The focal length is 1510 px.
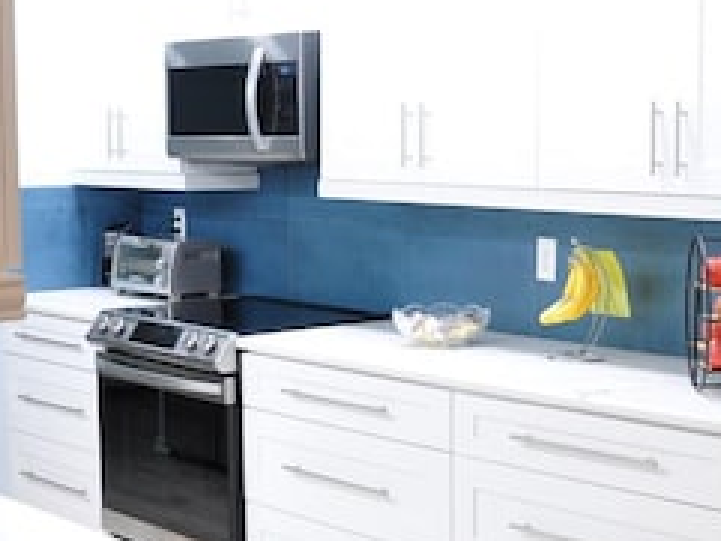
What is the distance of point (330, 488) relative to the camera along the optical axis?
4.23m

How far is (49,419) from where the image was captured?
17.6 feet

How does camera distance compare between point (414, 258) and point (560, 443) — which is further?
point (414, 258)

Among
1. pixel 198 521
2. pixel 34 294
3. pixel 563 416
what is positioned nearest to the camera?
pixel 563 416

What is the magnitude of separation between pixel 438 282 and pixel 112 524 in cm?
134

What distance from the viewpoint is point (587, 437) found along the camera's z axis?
349 cm

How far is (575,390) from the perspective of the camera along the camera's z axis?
11.8ft

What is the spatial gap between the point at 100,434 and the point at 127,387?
0.95ft

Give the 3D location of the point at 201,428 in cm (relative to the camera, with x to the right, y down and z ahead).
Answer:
(-47, 48, 463)

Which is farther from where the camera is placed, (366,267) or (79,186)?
(79,186)

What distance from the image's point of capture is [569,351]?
13.6 feet

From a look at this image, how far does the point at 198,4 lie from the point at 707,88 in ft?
6.78

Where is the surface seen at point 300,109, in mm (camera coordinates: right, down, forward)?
(-175, -488, 4643)

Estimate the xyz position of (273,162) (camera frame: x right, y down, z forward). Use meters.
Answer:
(-0.27, -0.34, 4.90)

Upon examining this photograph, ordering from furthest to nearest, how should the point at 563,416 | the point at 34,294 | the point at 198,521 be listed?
1. the point at 34,294
2. the point at 198,521
3. the point at 563,416

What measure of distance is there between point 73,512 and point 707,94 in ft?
9.25

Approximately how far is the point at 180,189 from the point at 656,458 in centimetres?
252

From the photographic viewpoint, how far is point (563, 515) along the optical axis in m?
3.57

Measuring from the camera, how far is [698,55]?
3.51 metres

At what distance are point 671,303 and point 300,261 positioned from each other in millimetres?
1622

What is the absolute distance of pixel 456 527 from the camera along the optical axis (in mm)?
3848

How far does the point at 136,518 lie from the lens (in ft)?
16.2
